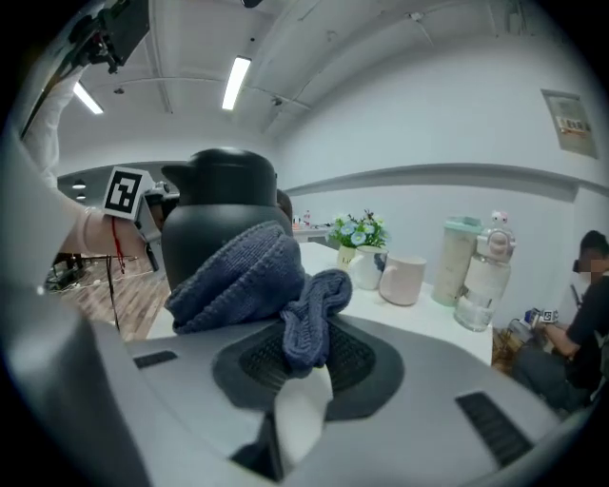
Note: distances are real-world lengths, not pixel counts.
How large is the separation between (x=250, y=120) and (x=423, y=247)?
4.37m

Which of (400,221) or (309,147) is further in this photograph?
(309,147)

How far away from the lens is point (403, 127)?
3.652ft

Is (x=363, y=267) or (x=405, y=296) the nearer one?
(x=405, y=296)

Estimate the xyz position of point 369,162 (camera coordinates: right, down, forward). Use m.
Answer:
(0.742, -0.972, 1.535)

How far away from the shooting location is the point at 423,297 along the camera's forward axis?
0.898 feet

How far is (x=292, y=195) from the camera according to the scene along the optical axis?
3240mm

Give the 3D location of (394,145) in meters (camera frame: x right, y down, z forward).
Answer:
(0.933, -1.057, 1.248)

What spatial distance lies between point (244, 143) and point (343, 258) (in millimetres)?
4241

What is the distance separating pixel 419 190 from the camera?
120.4cm

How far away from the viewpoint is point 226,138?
2.91m

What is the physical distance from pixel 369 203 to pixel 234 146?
3602mm

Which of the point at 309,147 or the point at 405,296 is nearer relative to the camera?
the point at 405,296

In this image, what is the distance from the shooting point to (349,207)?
77.52 inches

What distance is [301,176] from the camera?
8.965ft

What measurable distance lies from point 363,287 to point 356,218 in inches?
67.51

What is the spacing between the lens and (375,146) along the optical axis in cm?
143.2
